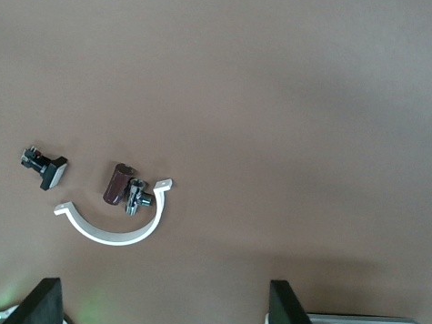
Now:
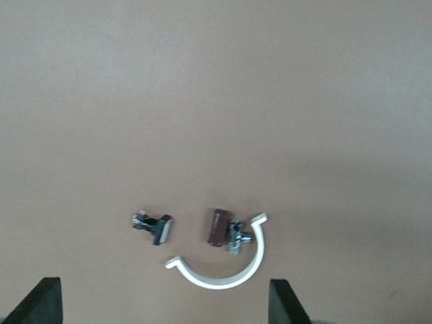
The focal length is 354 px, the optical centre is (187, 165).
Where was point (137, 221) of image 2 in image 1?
[26, 159]
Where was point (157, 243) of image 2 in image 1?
[46, 188]
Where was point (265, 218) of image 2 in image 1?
[169, 187]
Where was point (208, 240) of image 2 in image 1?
[104, 195]
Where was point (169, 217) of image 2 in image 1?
[65, 161]
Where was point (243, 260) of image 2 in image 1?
[139, 221]
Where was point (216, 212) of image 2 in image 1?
[118, 168]
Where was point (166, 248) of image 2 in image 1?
[58, 191]
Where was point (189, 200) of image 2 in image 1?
[90, 147]
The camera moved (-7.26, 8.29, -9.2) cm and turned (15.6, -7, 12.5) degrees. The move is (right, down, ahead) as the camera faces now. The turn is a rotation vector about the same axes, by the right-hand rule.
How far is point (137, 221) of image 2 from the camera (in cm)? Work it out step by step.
Match in image 1: (26, 159)
Lens distortion: small
With the camera's turn undone = (26, 159) rotated by (-15.6, 7, -12.5) degrees = (83, 286)
Shift in y = 286 - 221 = 65 px
Pixels from centre = 286 - 165 = 121 px
Depth = (focal length * move down - pixels from centre * move ahead) / shift = (354 * 8.29 - 121 * (-9.2)) / 65 = (2934.66 - (-1113.2)) / 65 = 4047.86 / 65 = 62.3 cm
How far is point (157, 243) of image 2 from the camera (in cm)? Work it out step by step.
Match in image 1: (46, 188)
Lens distortion: small
With the camera's turn undone = (46, 188) rotated by (-15.6, 7, -12.5) degrees = (105, 312)
Shift in y = 312 - 243 = 69 px
Pixels from centre = 312 - 165 = 147 px
Depth = (focal length * move down - pixels from centre * move ahead) / shift = (354 * 8.29 - 147 * (-9.2)) / 69 = (2934.66 - (-1352.4)) / 69 = 4287.06 / 69 = 62.1 cm
